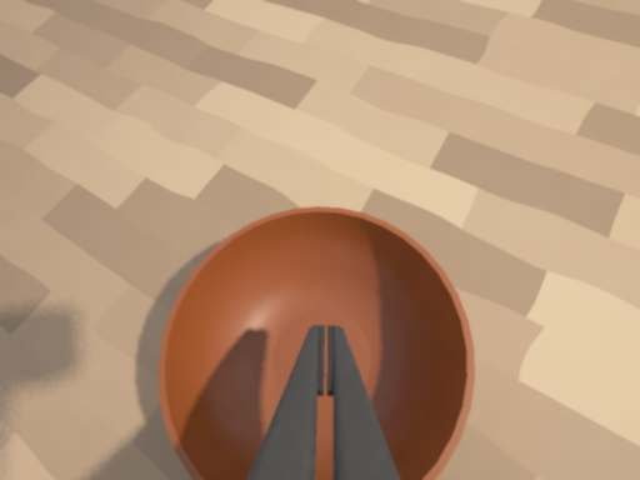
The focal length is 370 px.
Which way should I jog the tool to line it up with the bowl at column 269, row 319, left or right? Return JSON. -> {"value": "left"}
In this picture, the surface at column 23, row 298 is left of the gripper or right? Return JSON. -> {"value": "left"}
Is the fingertip distance to the surface at column 506, row 259 shorter than 8.7 centimeters? Return JSON. -> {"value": false}
Horizontal alignment with the surface at column 130, row 414 requires moving which way, left or right? Return JSON. -> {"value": "left"}
would 10 centimeters of forward travel leave the gripper short of the bowl
Return JSON. -> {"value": false}
